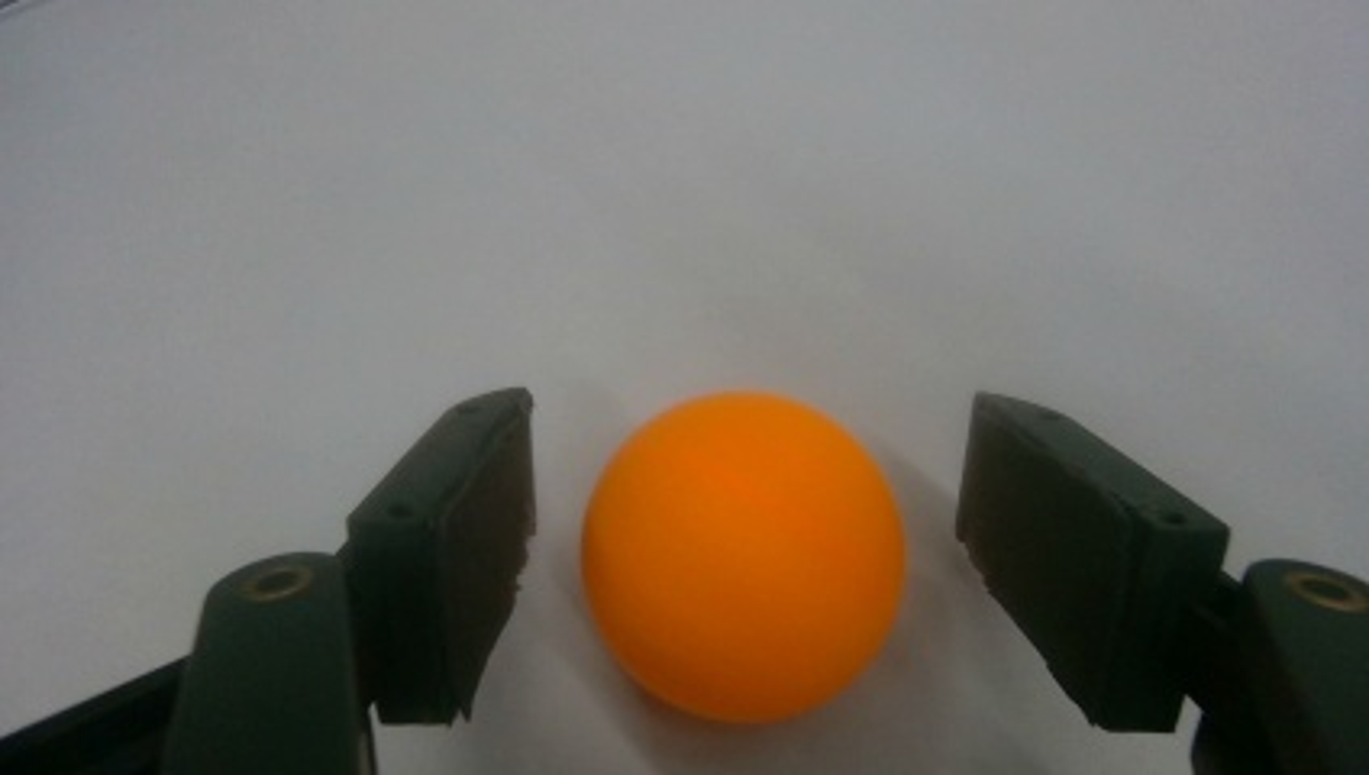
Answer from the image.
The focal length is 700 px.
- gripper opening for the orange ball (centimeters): 3.9
